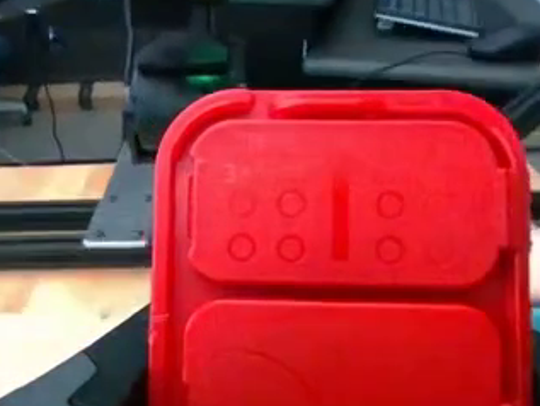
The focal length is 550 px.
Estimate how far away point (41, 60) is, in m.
2.754
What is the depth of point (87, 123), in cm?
293.1
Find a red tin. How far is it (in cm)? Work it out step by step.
Position in the image: (339, 287)
Endpoints: (152, 302), (530, 302)
Size in the image = 530 - 152 = 378 px
Real size ≈ 4.5 cm
Distance = focal length × real size / size in the image = 550 × 4.5 / 378 = 6.5 cm
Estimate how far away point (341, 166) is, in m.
0.067
